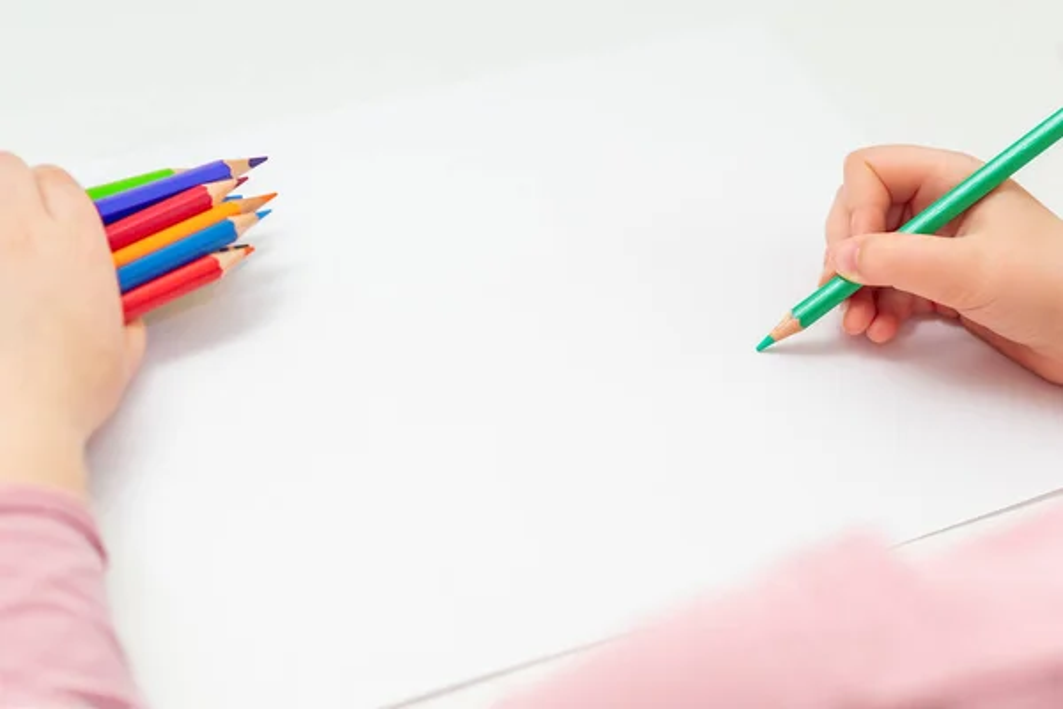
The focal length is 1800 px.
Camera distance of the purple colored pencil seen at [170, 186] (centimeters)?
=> 57.5 cm
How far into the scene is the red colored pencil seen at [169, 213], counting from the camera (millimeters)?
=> 570 mm
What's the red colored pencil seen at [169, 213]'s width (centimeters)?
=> 0.8 cm
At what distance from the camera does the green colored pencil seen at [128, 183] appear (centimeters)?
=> 58.2 cm
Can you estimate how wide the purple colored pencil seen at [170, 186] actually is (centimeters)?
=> 0.6 cm
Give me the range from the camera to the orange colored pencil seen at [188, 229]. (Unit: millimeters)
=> 569 mm
